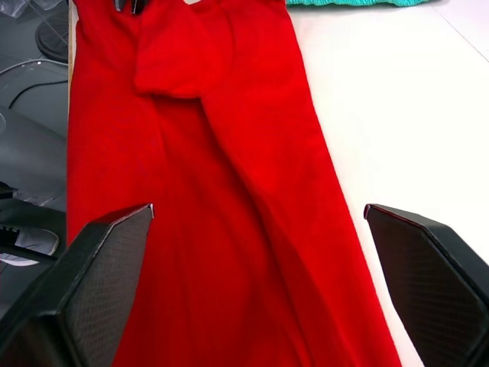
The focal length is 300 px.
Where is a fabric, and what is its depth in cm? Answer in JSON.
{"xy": [194, 120], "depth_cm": 21.3}
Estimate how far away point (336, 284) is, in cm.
15.7
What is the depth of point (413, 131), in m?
0.241
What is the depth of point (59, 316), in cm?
5.1
